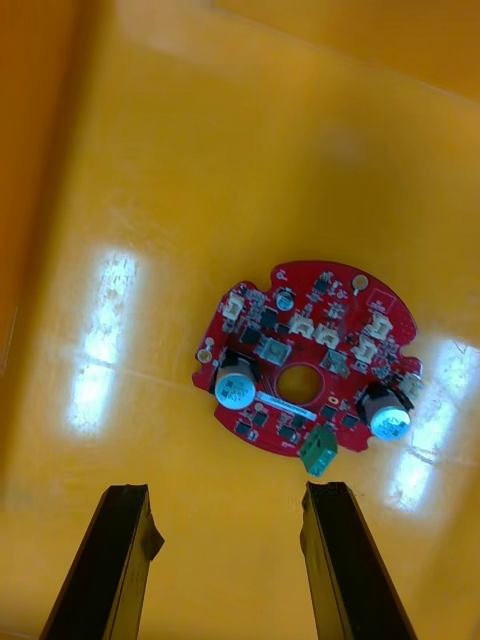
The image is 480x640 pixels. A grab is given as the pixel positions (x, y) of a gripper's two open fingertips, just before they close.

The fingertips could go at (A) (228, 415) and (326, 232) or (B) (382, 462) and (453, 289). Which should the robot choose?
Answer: A

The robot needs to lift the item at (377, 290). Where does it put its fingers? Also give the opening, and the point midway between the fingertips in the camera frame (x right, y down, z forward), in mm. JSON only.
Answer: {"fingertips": [[277, 455], [405, 291]], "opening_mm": 90, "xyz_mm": [47, 28, 168]}

